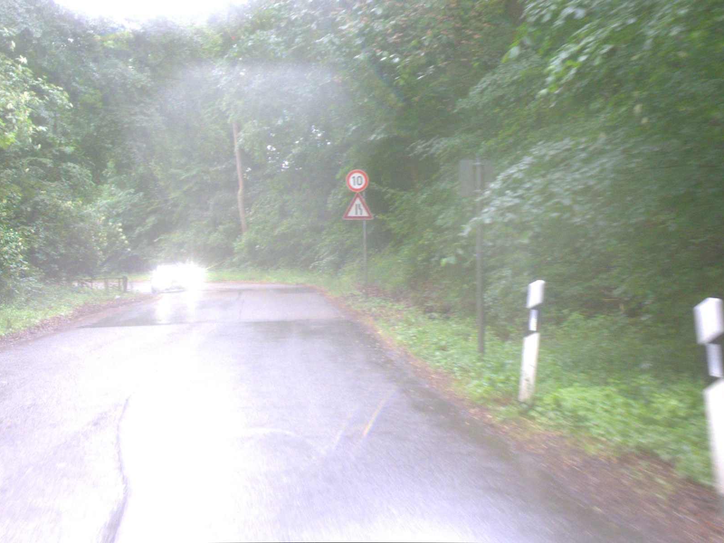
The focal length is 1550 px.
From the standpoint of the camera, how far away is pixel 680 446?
11.1 m

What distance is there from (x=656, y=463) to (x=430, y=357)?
34.0ft

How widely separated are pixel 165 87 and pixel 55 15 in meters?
25.2

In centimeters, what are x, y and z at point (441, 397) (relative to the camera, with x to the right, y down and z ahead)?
(81, 128, 1581)

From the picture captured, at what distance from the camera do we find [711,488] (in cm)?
962

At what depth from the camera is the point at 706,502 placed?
9196 mm

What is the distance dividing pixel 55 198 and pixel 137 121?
32.1ft

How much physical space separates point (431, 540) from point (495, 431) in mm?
5017

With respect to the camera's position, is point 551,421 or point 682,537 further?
point 551,421

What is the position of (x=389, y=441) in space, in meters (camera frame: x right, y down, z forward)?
(0.22, 1.32, 12.12)

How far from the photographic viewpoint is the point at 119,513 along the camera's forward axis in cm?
880

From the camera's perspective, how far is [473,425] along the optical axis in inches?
515

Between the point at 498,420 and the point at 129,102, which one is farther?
the point at 129,102

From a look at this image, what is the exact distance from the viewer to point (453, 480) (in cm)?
1011

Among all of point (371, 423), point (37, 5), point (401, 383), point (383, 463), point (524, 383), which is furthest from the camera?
point (37, 5)

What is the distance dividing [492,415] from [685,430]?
6.03 ft

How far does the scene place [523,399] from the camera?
48.7ft

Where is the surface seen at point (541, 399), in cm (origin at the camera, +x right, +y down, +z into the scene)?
(152, 108, 1317)

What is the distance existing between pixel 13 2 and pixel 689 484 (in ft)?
106

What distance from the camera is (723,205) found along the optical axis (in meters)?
17.3

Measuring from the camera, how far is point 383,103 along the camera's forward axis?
46081 mm

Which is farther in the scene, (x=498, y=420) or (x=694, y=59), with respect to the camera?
(x=694, y=59)

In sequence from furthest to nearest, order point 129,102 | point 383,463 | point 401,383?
point 129,102, point 401,383, point 383,463
